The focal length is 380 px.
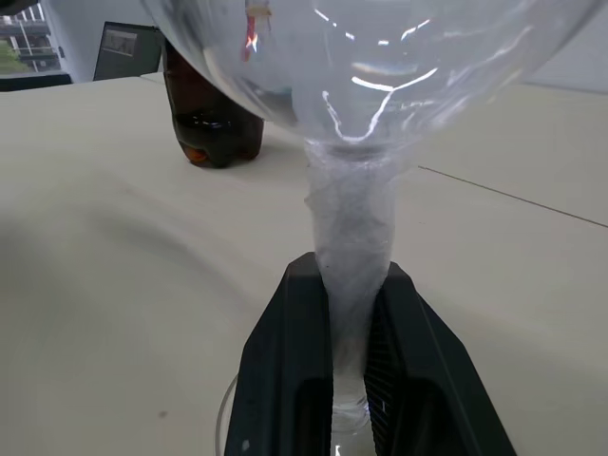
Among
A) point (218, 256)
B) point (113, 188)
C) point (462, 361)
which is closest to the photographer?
point (462, 361)

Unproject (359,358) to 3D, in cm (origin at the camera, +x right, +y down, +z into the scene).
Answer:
(1.3, 2.8, 7.9)

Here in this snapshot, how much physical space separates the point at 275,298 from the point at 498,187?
24.1 centimetres

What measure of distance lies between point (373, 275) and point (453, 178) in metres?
0.236

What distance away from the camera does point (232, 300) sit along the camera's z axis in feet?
0.575

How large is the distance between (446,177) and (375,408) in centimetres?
24.0

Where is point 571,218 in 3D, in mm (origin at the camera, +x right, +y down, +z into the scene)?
(166, -6, 226)

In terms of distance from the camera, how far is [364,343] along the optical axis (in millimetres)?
77

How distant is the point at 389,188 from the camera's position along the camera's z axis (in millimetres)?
73

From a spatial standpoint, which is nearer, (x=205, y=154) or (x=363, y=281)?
(x=363, y=281)

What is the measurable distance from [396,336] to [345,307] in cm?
1.3

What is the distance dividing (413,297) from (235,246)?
14.5 cm

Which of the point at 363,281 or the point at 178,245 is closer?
the point at 363,281

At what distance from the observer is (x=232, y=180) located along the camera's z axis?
11.38 inches

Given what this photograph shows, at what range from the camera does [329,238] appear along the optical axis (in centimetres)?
7.0

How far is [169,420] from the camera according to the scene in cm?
12.3

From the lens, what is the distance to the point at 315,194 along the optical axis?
7.0 centimetres

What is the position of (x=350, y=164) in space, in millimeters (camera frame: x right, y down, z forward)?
(8, -11, 62)

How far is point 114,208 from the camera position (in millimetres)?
248

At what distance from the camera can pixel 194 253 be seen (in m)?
0.201

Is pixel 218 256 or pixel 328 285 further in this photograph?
pixel 218 256

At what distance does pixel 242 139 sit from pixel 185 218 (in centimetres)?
9.3

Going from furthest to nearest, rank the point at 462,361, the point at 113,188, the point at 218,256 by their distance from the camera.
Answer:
1. the point at 113,188
2. the point at 218,256
3. the point at 462,361
